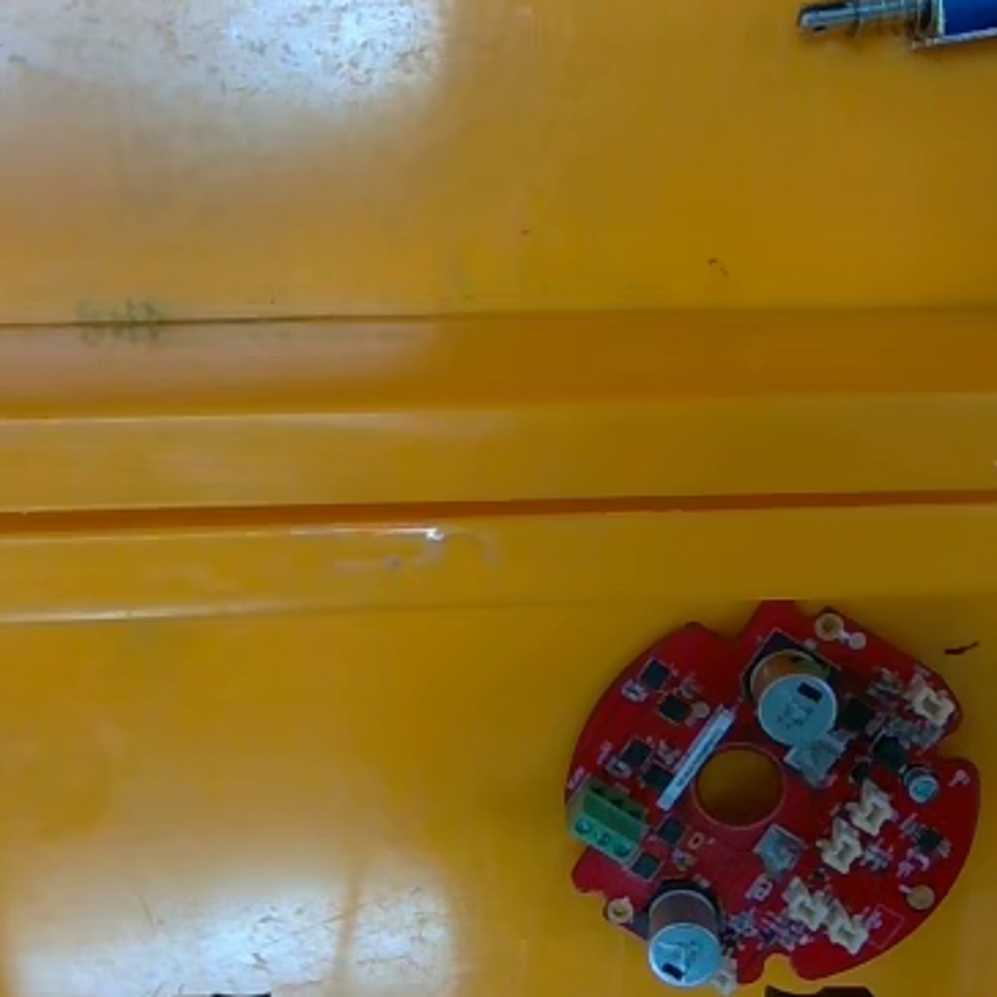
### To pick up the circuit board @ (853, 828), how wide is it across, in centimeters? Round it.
Probably around 9 centimeters.

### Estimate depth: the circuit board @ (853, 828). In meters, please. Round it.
Close to 0.24 meters.

